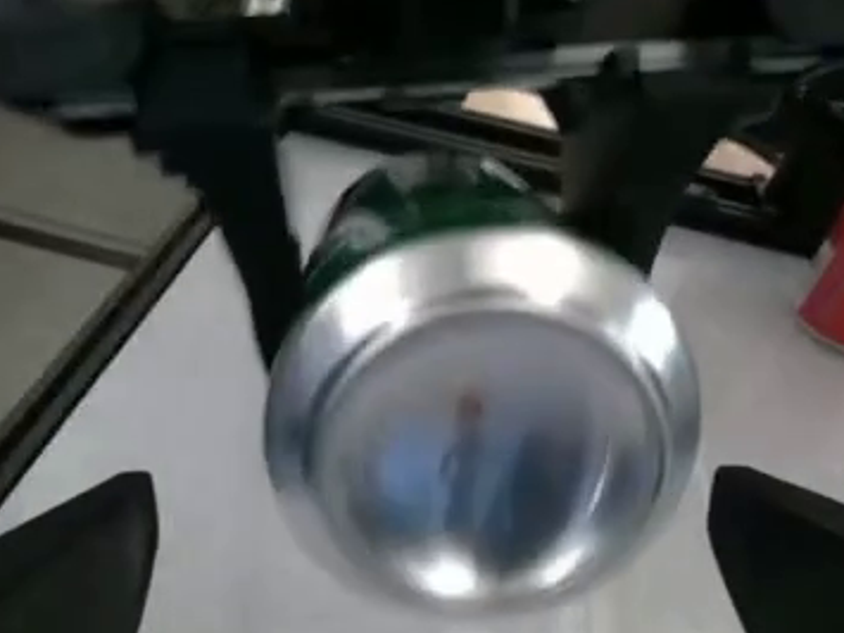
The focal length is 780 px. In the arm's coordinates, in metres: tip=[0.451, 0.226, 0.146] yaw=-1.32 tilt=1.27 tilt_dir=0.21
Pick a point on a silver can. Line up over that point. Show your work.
Silver can: at (486, 398)
Where the gripper would land: (429, 550)
Gap right in the image ≈ 0.004 m
Gap up in the image ≈ 0.008 m
Image right, in the arm's axes = (cos(yaw), sin(yaw)) = (cos(-1.32), sin(-1.32)) = (0.248, -0.969)
Image up, in the arm's axes = (-sin(yaw), cos(yaw)) = (0.969, 0.248)
Move = gap right × image right + gap up × image up = 0.004 × (0.248, -0.969) + 0.008 × (0.969, 0.248) = (0.009, -0.002) m
Goal = tip + move = (0.451, 0.226) + (0.009, -0.002) = (0.460, 0.224) m
Length of the move = √(0.009² + (-0.002)²) = 0.009 m
Lined up to begin with (within 0.02 m)? 0.009 < 0.02, so yes
